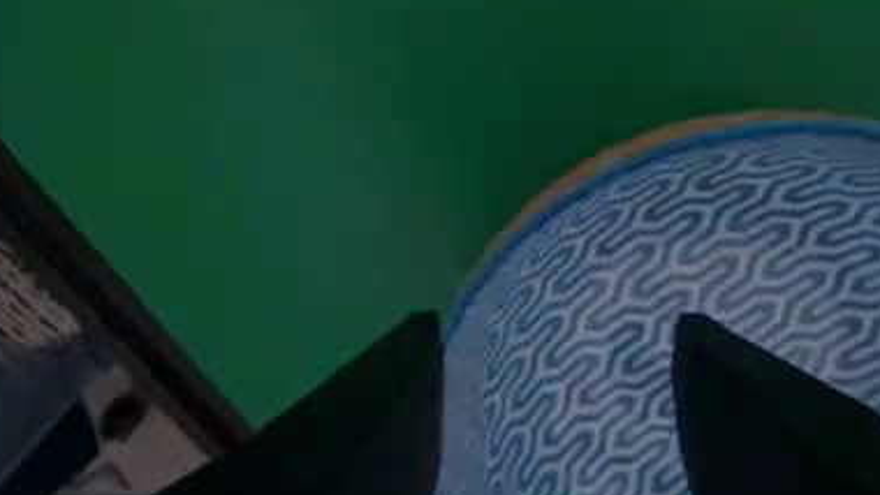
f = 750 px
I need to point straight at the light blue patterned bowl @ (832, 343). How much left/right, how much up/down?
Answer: Right: 0.04 m; down: 0.00 m.
